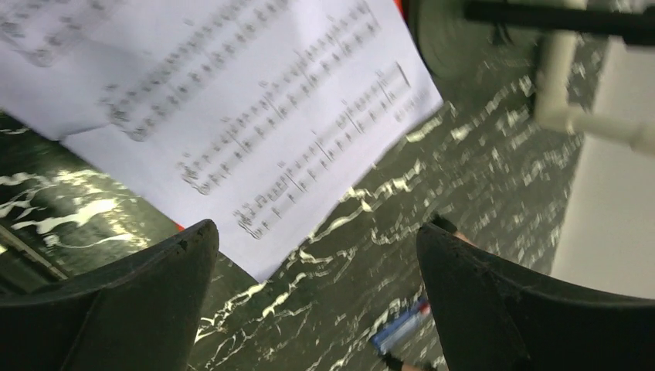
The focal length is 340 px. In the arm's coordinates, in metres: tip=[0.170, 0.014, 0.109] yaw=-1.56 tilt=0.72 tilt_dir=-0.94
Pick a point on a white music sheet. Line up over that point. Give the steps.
White music sheet: at (237, 102)
Going straight down, the gripper lands at: (233, 160)
Offset right in the picture ≈ 0.007 m
Offset up in the picture ≈ 0.036 m
Picture right, in the arm's axes = (cos(yaw), sin(yaw)) = (cos(-1.56), sin(-1.56)) = (0.011, -1.000)
Picture up, in the arm's axes = (-sin(yaw), cos(yaw)) = (1.000, 0.011)
Move = offset right * picture right + offset up * picture up = 0.007 * (0.011, -1.000) + 0.036 * (1.000, 0.011) = (0.036, -0.007) m
New position = tip + move = (0.170, 0.014) + (0.036, -0.007) = (0.206, 0.007) m
Distance to move = sqrt(0.036^2 + (-0.007)^2) = 0.037 m
Lined up already (within 0.02 m)? 0.037 >= 0.02, so no
